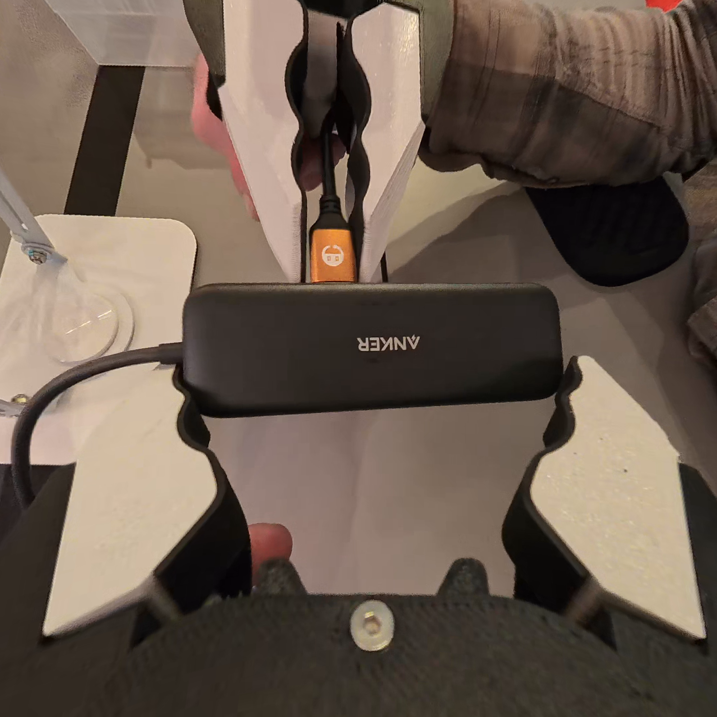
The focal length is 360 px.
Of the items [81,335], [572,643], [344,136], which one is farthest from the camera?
[81,335]

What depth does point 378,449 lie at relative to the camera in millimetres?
305

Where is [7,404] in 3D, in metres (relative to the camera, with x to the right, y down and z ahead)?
(-0.244, 0.033, 0.265)

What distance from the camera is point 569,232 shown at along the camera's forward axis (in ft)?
1.128

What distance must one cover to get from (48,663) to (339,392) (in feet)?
0.251

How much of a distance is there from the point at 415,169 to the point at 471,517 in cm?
33.8

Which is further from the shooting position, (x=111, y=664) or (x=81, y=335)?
(x=81, y=335)

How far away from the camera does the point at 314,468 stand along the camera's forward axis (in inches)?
11.89

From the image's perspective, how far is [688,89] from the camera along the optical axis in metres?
0.275

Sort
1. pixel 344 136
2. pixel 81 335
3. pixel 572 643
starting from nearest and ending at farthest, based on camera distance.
pixel 572 643, pixel 344 136, pixel 81 335

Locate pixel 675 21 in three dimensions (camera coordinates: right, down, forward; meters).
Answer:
(0.232, -0.243, 0.264)

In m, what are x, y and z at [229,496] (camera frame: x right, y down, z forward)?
(-0.025, 0.028, 0.072)

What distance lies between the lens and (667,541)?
0.193 feet

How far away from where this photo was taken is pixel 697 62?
0.871 feet

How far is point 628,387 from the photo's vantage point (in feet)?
1.040

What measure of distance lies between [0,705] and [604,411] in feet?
0.390

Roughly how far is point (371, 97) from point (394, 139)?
0.051ft

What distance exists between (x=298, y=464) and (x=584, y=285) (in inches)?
12.39

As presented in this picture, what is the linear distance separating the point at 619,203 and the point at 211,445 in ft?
1.431

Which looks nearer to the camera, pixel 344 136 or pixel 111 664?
pixel 111 664

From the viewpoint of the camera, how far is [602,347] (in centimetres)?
32.7

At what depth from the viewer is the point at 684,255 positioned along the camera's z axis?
1.150 ft
